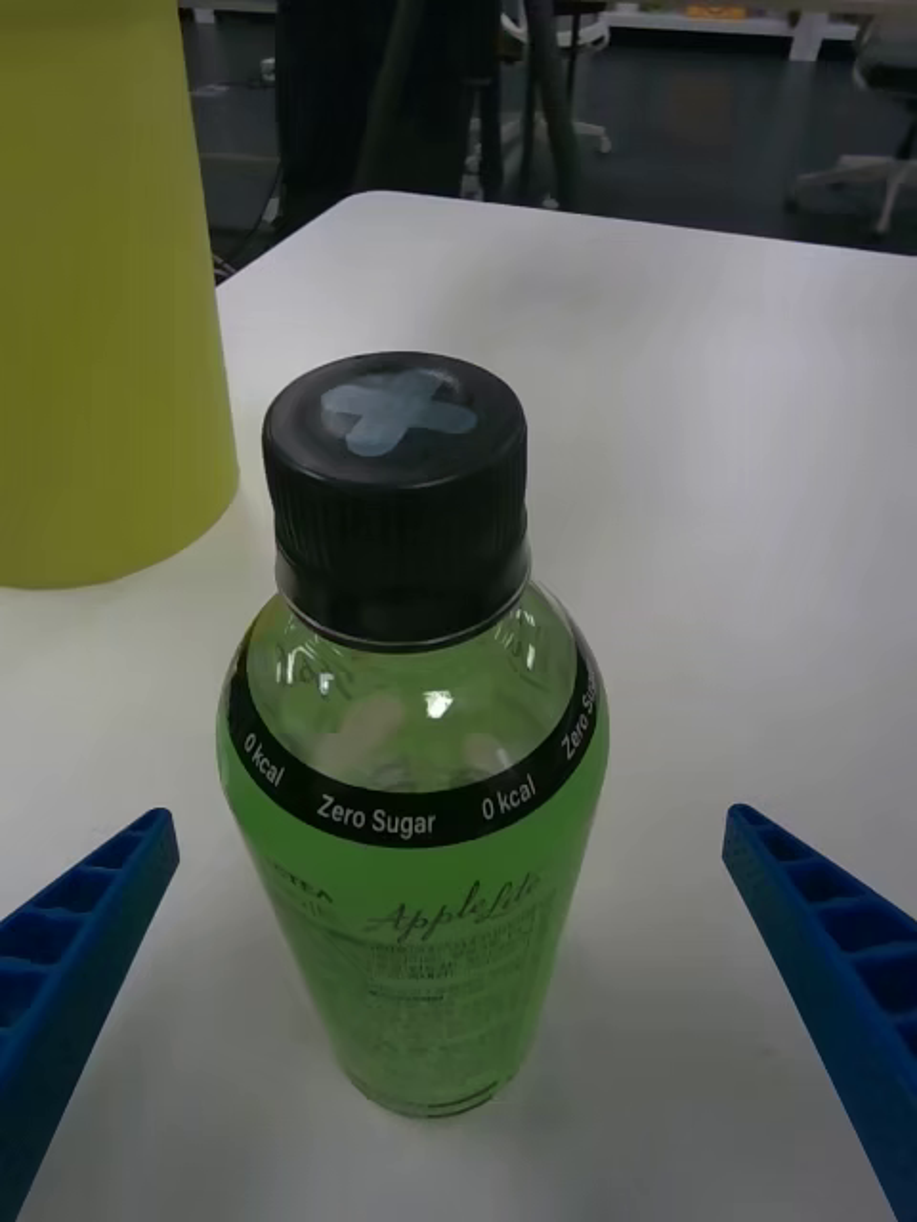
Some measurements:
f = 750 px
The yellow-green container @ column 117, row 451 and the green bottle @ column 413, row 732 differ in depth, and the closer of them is the green bottle.
